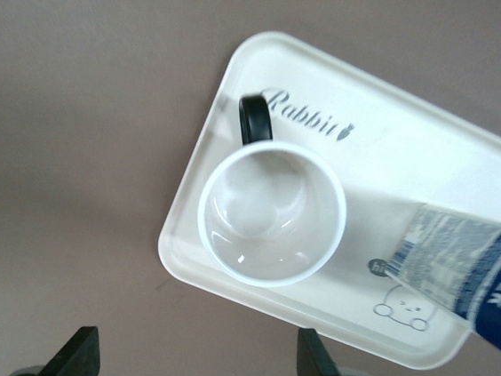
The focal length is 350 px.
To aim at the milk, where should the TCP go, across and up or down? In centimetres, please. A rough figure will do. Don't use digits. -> right by seventeen centimetres, up by two centimetres
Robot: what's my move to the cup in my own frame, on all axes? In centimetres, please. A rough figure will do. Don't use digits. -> right by six centimetres, up by five centimetres, forward by fifteen centimetres
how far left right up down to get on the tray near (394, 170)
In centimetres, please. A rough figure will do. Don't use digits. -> right by sixteen centimetres, up by nine centimetres
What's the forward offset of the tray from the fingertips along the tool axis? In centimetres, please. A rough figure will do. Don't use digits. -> fourteen centimetres
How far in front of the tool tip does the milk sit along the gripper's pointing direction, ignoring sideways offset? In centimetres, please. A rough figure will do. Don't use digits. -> seven centimetres
